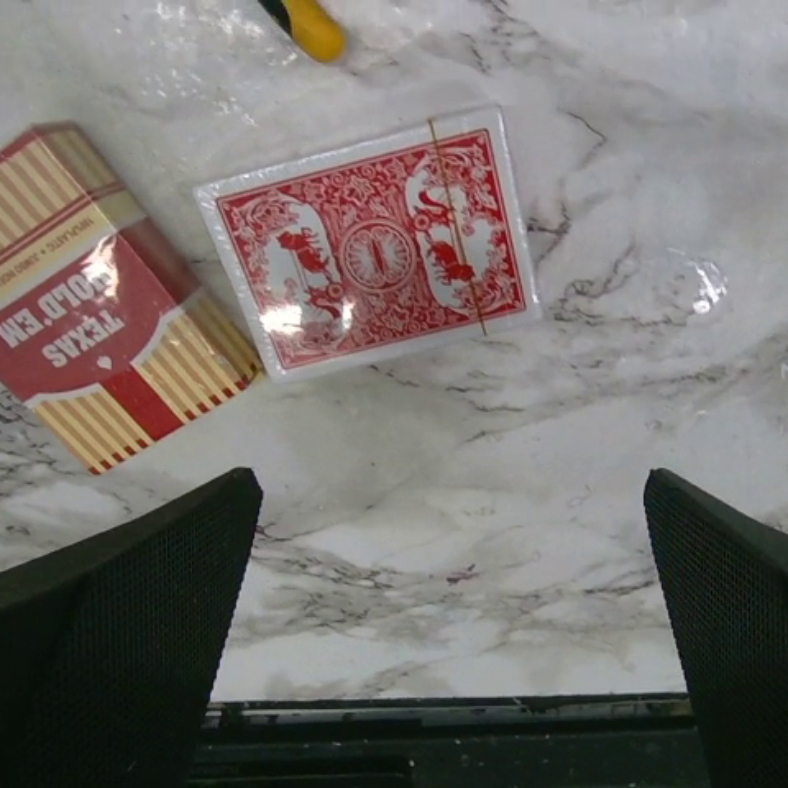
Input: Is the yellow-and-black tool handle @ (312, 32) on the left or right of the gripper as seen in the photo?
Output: Left, I think.
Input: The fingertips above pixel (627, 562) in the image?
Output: Yes.
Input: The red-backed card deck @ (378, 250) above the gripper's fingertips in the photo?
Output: Yes.
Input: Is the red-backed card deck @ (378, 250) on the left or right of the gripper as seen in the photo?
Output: Left, I think.
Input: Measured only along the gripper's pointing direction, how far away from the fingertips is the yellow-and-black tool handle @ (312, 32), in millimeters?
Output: 101 mm forward.
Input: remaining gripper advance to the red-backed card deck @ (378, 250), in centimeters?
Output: 7.6 cm along the approach axis.
